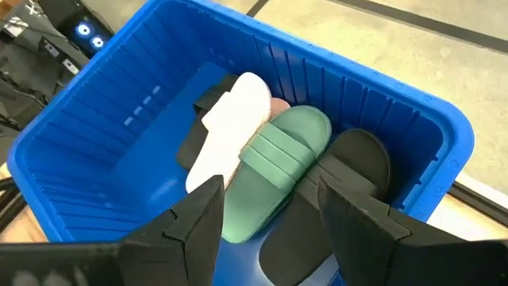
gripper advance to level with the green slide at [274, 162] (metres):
0.248
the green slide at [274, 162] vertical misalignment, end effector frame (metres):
0.106 down
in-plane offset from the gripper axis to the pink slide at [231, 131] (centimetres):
4.8 to the left / 8.2 down
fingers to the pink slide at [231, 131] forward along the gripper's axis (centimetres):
31.8
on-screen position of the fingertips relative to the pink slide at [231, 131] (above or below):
below
